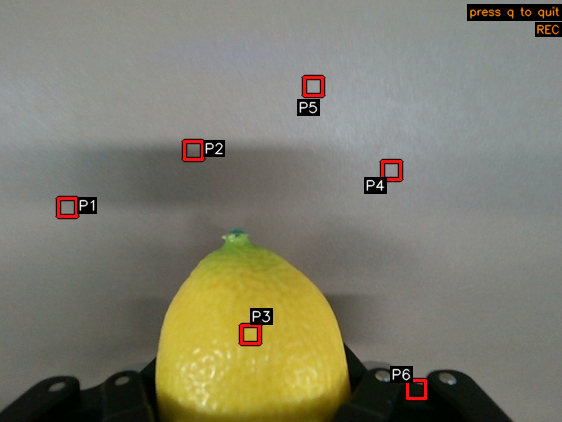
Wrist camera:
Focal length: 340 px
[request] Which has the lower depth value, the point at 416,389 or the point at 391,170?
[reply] point at 416,389
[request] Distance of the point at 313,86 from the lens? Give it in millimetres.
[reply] 151
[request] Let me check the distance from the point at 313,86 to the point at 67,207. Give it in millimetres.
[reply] 130
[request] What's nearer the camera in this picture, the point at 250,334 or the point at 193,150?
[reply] point at 250,334
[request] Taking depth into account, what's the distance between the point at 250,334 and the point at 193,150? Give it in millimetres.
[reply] 97
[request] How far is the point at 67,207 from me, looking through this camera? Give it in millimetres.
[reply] 163
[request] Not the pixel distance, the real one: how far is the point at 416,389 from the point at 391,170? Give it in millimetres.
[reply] 92
